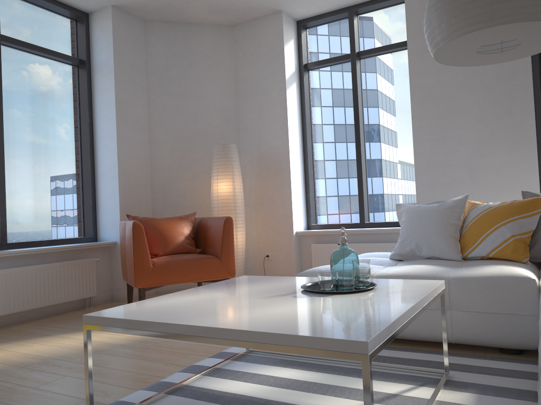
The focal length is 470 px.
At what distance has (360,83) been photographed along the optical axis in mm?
5095

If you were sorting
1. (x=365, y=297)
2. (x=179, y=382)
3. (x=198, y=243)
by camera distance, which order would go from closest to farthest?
(x=365, y=297) → (x=179, y=382) → (x=198, y=243)

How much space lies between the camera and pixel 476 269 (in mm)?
2543

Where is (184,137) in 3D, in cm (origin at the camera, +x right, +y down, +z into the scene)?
(-96, -72, 520)

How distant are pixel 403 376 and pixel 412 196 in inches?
117

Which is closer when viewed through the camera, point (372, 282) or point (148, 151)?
point (372, 282)

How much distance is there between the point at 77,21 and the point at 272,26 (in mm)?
2055

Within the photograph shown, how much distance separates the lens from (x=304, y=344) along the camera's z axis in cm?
128

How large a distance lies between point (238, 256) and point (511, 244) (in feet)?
8.79

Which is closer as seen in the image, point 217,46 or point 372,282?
point 372,282

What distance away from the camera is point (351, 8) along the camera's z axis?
504 centimetres

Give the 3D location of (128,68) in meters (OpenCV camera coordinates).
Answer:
(-1.49, -1.40, 4.90)

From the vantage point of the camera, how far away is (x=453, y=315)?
2.47 m

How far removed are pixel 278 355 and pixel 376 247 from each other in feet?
7.59

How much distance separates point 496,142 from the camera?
403 centimetres

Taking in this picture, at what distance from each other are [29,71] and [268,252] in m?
2.97

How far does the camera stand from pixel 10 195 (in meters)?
4.21

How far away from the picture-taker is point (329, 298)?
1825 mm

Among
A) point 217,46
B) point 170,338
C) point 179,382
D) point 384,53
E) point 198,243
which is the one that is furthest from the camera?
point 217,46

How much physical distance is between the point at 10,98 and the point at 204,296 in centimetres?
335

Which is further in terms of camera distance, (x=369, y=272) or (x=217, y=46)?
(x=217, y=46)

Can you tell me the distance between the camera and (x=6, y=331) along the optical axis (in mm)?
3544

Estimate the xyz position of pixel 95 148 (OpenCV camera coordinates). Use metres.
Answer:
(-1.82, -0.56, 4.87)
